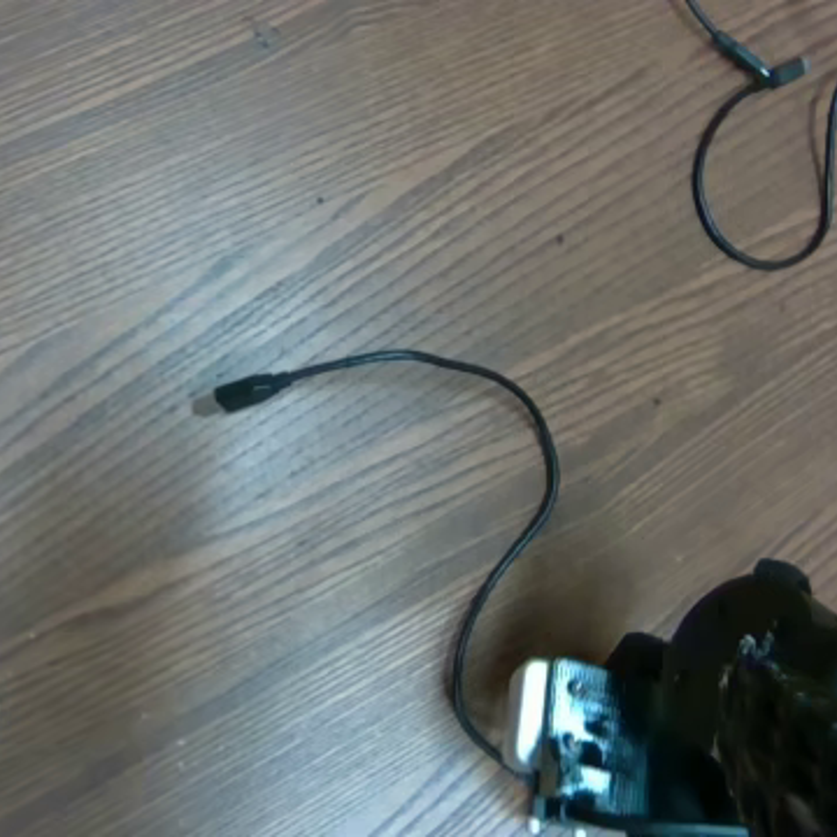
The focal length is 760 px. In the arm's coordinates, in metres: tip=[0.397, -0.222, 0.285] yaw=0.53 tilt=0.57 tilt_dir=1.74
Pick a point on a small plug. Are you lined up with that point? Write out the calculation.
Small plug: pixel (242, 394)
Going straight down, the gripper lands at: (233, 527)
Gap right in the image ≈ 0.003 m
Gap up in the image ≈ 0.067 m
Image right, in the arm's axes = (cos(yaw), sin(yaw)) = (cos(0.53), sin(0.53)) = (0.863, 0.506)
Image up, in the arm's axes = (-sin(yaw), cos(yaw)) = (-0.506, 0.863)
Move = gap right · image right + gap up · image up = 0.003 · (0.863, 0.506) + 0.067 · (-0.506, 0.863) = (-0.031, 0.059) m
Goal = tip + move = (0.397, -0.222) + (-0.031, 0.059) = (0.366, -0.163) m
Length of the move = √((-0.031)² + 0.059²) = 0.067 m
Lined up (within 0.02 m)? 0.067 ≥ 0.02, so no
